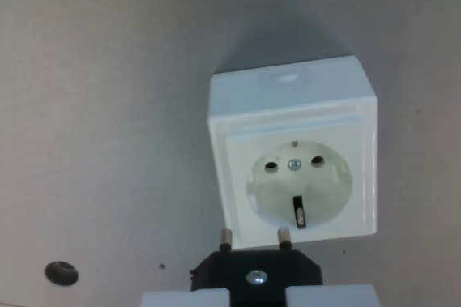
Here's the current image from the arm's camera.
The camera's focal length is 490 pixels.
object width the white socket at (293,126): 0.059 meters
